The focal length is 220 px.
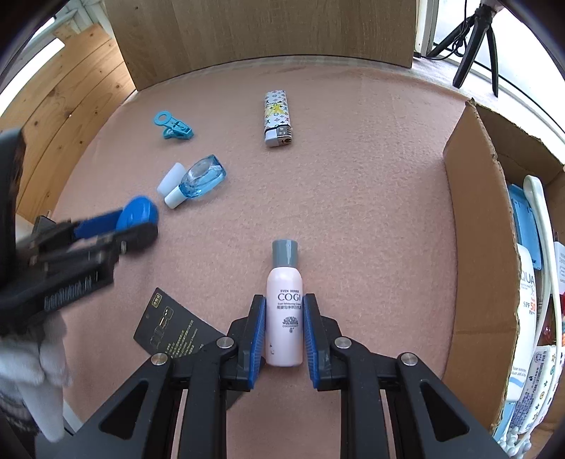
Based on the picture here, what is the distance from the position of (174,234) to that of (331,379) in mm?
149

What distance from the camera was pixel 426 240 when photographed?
0.413 ft

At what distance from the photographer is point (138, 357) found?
128 mm

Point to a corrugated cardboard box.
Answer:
(473,229)

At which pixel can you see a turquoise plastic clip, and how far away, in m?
(172, 128), 0.186 m

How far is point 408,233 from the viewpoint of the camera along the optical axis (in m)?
0.13

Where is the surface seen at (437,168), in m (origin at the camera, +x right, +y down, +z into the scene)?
(0.129, -0.064, 0.142)

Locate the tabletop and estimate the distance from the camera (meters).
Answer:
[353,183], 0.148 meters

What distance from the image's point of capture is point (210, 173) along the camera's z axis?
154 millimetres

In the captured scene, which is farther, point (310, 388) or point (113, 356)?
point (113, 356)

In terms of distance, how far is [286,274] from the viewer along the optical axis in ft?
0.38

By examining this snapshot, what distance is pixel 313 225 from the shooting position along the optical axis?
0.14 metres

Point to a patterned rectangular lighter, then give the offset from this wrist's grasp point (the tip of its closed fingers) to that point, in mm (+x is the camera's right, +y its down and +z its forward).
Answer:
(278, 118), offset (-6, -149, 41)

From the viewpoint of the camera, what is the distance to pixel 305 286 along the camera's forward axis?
0.427ft

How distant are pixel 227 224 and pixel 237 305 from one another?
0.06m

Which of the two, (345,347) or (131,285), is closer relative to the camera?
(345,347)

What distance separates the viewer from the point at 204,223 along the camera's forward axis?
6.17 inches

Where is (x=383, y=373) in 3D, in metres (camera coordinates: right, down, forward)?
(0.036, 0.047, 0.063)

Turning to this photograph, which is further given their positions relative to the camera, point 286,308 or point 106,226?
point 106,226

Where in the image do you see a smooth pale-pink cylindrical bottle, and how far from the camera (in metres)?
(285, 317), 0.108 metres

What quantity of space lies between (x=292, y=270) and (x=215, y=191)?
3.72 inches

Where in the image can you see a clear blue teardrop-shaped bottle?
[201, 180]

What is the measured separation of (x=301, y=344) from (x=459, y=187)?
15.2 cm
